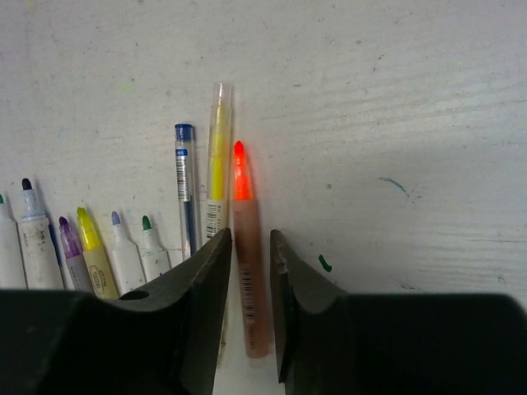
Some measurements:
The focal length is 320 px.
In this image, the depth of the orange pen seen at 247,280 is roughly 154mm.
The yellow pen seen at 217,148 sits 148mm from the camera.
In reality, the orange pen seen at 247,280 is 12mm wide.
Physically, the orange pen seen at 247,280 is about 106mm in length.
In the real scene, the orange pen seen at 247,280 and the yellow pen seen at 217,148 are separated by 64mm, point to point.
